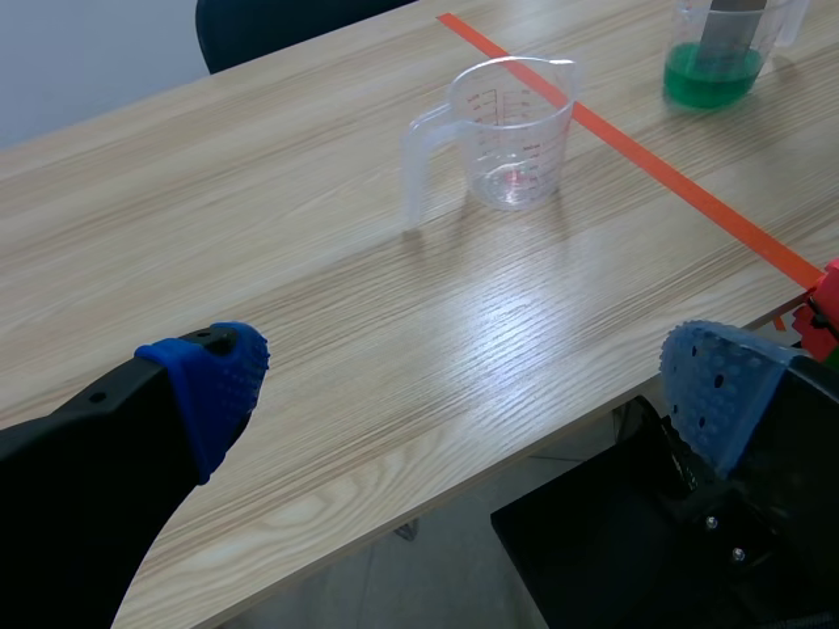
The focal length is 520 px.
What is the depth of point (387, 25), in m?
0.64
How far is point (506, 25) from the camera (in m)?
0.60
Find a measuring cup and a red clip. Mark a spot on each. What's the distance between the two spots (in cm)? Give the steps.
Measuring cup: at (507, 131), depth ≈ 33.9 cm
Red clip: at (817, 317), depth ≈ 31.6 cm
Difference in the image plane ≈ 22.5 cm
Depth difference = 33.9 − 31.6 = 2.3 cm
Distance = √(difference in the image plane² + depth difference²) = √(22.5² + 2.3²) = 22.6 cm
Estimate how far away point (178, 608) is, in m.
0.27
